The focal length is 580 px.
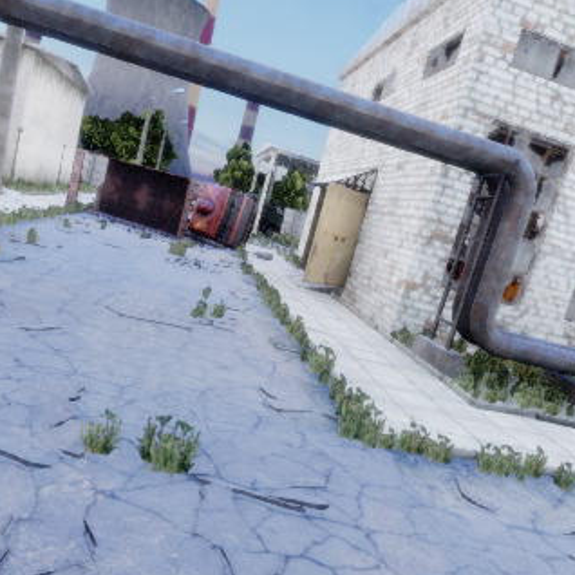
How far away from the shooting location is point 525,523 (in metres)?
6.38

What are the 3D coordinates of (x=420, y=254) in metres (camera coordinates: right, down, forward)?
(4.05, -0.94, 17.60)

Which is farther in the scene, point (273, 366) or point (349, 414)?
point (273, 366)

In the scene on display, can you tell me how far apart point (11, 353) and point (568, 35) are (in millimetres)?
17248

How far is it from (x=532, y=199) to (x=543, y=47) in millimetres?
11886

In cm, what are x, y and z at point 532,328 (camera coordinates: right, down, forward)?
(797, 138, 1855)

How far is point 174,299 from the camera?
46.4ft

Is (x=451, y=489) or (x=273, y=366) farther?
(x=273, y=366)

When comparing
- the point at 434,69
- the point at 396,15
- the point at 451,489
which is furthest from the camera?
the point at 434,69

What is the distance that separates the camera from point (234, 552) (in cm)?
436

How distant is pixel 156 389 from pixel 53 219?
61.3ft

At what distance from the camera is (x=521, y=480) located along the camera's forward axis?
25.2 feet

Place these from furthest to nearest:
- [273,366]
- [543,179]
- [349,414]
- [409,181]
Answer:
[543,179] > [409,181] > [273,366] > [349,414]

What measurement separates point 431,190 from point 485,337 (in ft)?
18.9

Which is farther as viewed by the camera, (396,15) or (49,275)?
(396,15)

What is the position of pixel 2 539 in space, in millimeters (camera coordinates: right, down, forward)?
(-1930, 1723, 3843)

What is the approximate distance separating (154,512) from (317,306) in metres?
15.1

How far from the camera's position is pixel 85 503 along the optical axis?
4.58m

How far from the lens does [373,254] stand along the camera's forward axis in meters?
21.4

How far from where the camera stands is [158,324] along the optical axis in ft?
36.7

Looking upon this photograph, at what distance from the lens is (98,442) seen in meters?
5.45

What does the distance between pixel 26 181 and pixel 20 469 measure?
37635 millimetres

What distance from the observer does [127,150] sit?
6990cm
